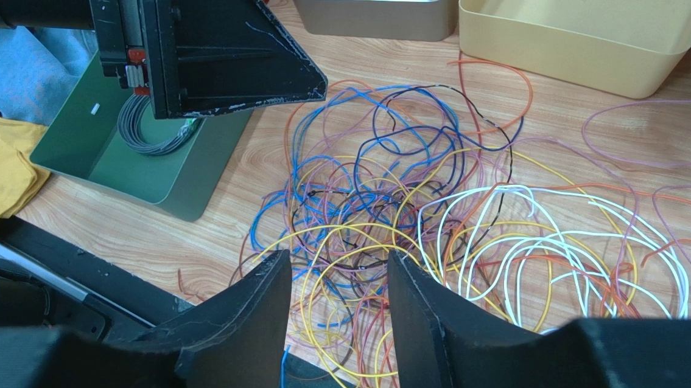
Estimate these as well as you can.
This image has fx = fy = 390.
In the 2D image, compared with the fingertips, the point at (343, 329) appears lower.
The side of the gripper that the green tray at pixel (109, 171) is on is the left.
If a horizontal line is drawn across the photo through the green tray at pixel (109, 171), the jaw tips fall below it.
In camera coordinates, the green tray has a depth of 48.2 cm.
